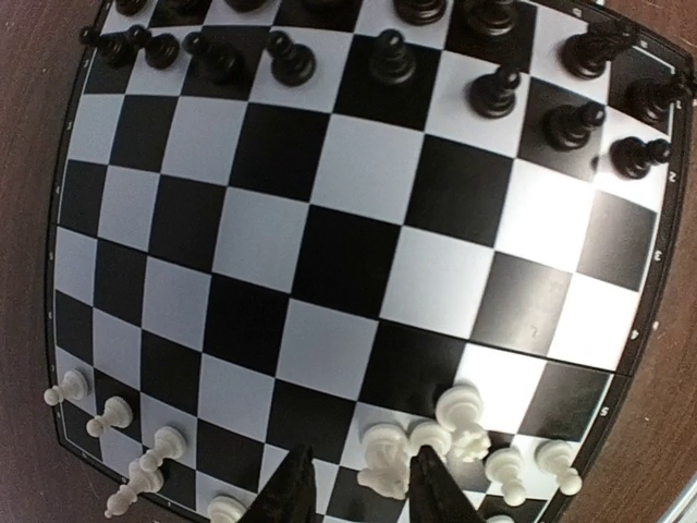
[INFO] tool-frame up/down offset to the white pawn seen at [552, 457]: 0.03 m down
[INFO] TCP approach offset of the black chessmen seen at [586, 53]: 0.05 m
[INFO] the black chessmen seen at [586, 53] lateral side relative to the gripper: right
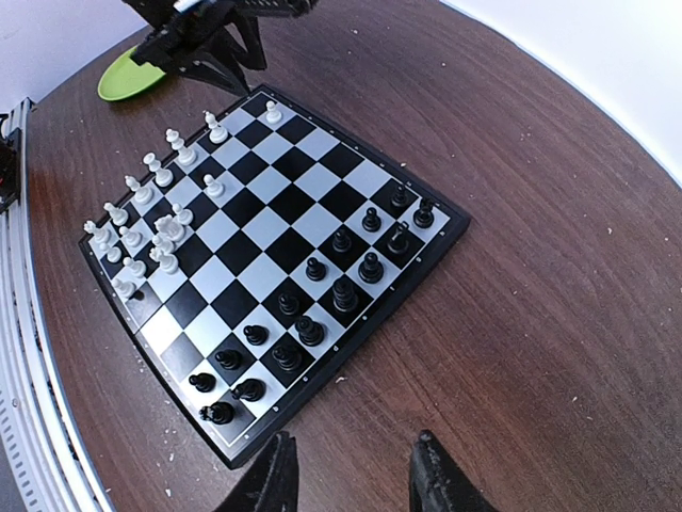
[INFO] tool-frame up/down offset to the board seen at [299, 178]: 0.02 m up
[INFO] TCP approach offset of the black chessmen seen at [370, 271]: 0.18 m
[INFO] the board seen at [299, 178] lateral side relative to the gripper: left
